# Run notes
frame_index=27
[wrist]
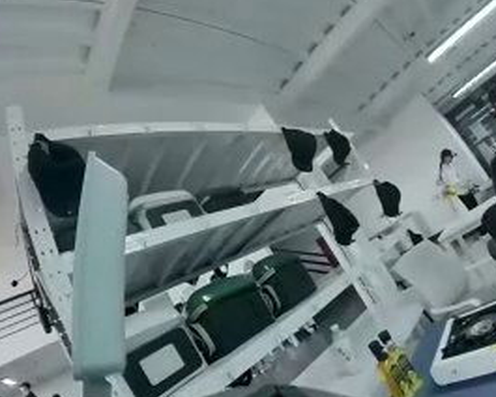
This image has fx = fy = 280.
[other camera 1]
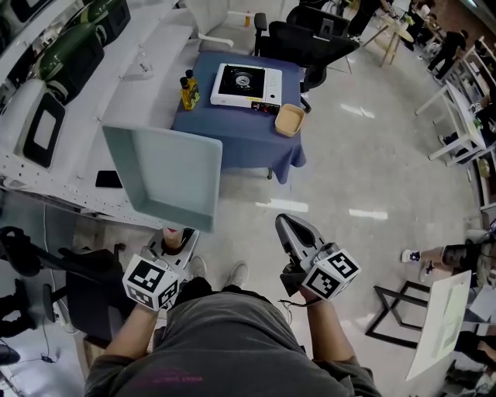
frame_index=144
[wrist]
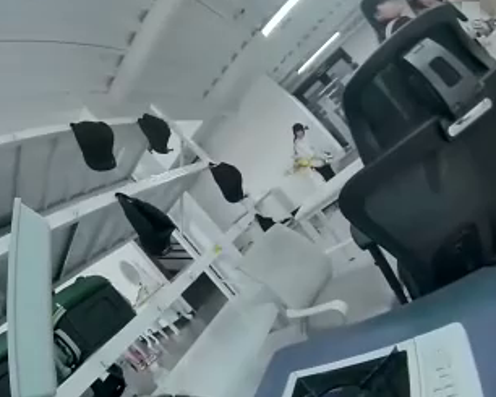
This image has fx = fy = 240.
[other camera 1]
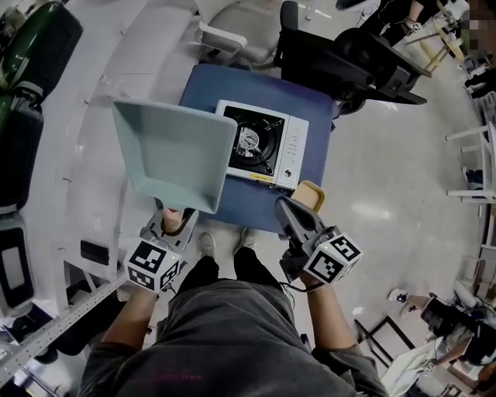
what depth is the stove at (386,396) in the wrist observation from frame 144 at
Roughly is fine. Approximately 0.3 m.
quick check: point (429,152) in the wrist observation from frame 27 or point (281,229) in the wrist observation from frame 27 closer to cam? Point (281,229) in the wrist observation from frame 27 sits closer.
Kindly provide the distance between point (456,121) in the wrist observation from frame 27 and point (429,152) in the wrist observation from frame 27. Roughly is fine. Straight line: 0.9 m.
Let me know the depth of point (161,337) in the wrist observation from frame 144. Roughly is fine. Point (161,337) in the wrist observation from frame 144 sits about 3.3 m away.
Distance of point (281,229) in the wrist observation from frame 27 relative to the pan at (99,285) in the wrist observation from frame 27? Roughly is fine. roughly 1.6 m
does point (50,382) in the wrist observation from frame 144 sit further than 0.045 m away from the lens yes
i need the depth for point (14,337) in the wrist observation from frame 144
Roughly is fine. Roughly 0.1 m from the viewpoint.
